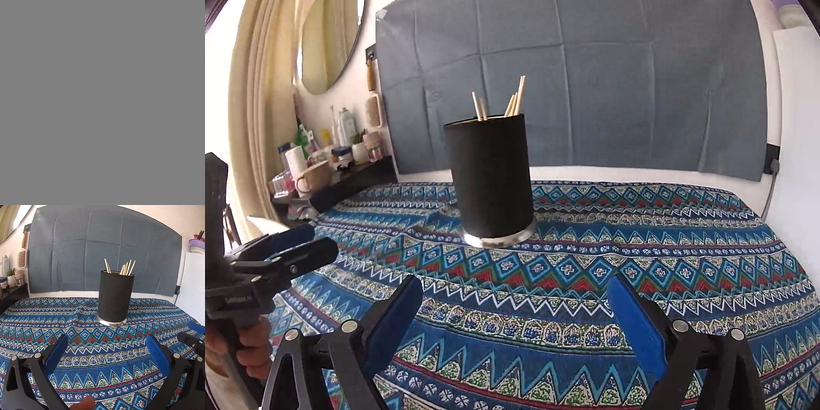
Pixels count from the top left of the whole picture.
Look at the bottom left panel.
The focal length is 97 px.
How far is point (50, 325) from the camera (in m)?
0.27
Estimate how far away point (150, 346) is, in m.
0.10
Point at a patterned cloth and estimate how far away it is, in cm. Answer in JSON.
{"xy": [91, 347], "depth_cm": 22.7}
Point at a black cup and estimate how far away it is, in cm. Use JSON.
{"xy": [115, 298], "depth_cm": 28.3}
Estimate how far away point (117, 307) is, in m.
0.30
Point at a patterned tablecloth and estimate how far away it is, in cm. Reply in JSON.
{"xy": [28, 325], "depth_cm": 24.6}
